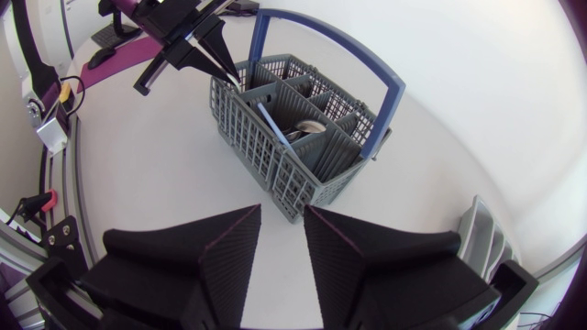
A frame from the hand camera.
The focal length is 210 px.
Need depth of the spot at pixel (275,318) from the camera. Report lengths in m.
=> 0.191
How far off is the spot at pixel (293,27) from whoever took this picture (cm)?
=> 80.3
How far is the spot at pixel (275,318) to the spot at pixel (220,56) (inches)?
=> 12.2
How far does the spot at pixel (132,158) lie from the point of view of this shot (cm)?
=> 28.5
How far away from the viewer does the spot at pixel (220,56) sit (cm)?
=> 20.7
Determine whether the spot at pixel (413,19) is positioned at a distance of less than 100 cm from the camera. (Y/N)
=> Y
